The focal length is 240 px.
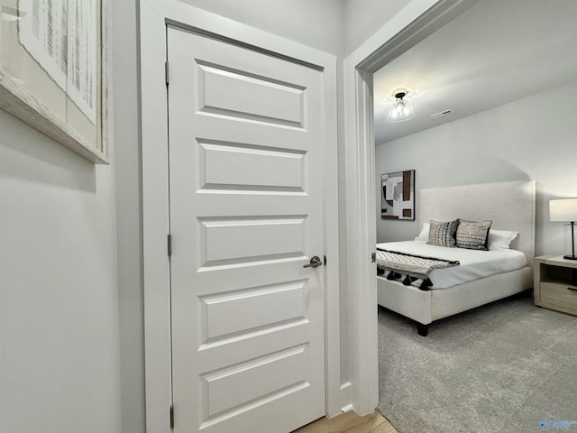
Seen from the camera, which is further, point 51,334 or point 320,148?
point 320,148

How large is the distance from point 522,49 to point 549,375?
277cm

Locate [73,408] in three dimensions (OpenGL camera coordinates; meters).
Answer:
(-0.49, -0.44, -0.55)

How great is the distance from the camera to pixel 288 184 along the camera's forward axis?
1299 millimetres

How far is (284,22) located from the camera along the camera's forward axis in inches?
51.4

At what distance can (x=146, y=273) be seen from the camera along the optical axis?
1012 millimetres

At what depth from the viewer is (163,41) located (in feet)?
3.42

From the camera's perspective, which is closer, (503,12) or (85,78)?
(85,78)

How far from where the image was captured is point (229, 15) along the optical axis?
118cm

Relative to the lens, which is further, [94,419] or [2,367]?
[94,419]

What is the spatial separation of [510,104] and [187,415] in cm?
499

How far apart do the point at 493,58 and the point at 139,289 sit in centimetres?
351

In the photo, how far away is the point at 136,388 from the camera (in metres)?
1.01

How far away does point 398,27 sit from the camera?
113cm

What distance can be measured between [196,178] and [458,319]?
121 inches

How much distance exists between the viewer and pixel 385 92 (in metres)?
3.06

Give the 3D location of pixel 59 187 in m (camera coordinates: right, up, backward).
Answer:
(-0.50, 0.06, -0.53)

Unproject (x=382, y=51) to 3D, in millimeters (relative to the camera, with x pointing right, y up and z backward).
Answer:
(493, 860, -1262)

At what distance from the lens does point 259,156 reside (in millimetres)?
1229

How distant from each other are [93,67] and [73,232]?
0.48 meters

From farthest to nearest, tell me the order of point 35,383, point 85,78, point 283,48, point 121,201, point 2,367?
1. point 283,48
2. point 121,201
3. point 85,78
4. point 35,383
5. point 2,367

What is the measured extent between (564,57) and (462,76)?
86 cm

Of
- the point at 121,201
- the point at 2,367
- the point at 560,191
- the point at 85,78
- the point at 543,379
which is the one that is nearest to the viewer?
the point at 2,367
